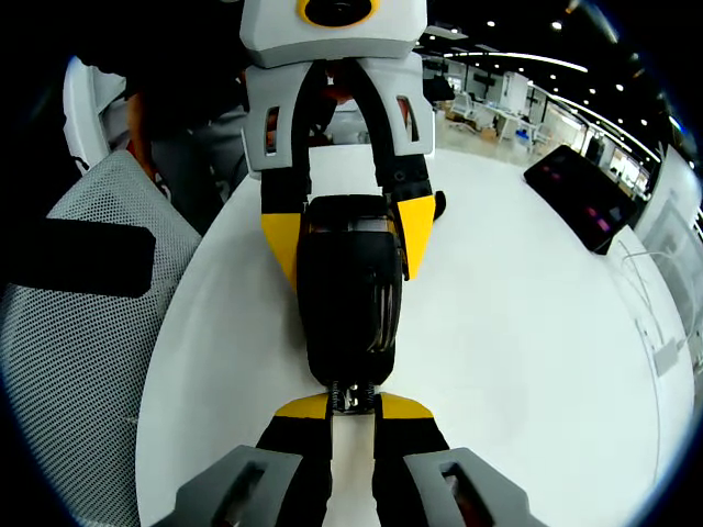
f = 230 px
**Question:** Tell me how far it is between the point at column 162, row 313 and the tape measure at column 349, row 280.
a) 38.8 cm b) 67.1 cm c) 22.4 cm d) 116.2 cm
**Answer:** c)

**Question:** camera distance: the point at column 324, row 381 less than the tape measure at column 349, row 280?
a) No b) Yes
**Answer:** a)

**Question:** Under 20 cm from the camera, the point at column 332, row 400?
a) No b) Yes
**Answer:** b)

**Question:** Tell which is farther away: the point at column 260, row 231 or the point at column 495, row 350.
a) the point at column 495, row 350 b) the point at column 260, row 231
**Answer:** b)

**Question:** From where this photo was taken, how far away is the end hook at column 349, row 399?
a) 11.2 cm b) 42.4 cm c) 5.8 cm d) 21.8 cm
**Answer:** a)

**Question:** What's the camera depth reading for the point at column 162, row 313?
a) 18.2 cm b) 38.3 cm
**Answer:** a)

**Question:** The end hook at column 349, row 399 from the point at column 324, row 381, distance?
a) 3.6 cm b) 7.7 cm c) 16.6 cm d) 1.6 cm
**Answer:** d)

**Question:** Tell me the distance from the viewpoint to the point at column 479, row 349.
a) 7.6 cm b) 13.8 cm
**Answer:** b)

